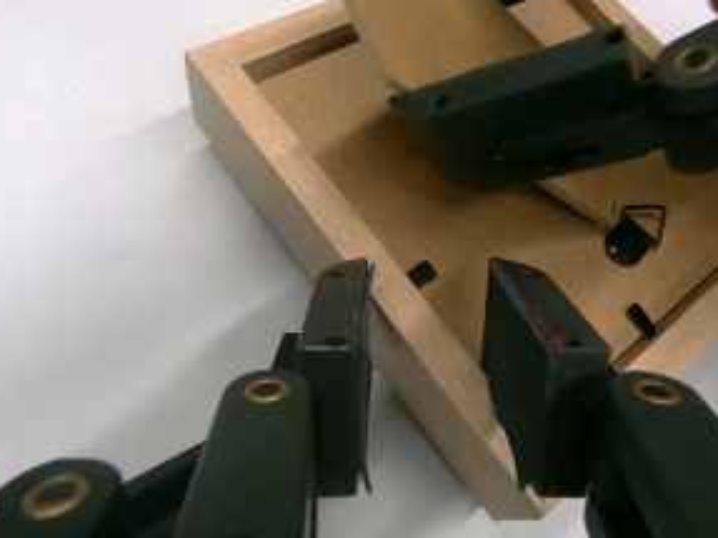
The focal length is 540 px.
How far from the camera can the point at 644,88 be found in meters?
0.08

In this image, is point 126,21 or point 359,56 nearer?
point 359,56

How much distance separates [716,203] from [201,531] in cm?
14.8

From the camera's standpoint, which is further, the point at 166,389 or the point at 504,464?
the point at 166,389

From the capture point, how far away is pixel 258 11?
17.4 cm

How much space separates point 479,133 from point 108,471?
74mm

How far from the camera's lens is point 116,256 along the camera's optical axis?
131mm

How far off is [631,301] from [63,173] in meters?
0.14

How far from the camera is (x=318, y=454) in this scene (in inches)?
2.55

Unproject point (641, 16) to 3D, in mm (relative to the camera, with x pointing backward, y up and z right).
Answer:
(-214, 101, 113)

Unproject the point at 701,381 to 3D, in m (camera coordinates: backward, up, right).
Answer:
(-0.147, -0.031, 0.096)

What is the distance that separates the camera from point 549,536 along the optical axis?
0.12m

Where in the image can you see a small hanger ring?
(631, 231)

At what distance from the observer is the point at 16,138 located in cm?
14.0

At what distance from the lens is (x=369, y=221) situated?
11.0 centimetres

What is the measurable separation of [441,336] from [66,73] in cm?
12.7

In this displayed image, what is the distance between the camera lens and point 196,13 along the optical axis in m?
0.17

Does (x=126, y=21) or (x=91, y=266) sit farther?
(x=126, y=21)
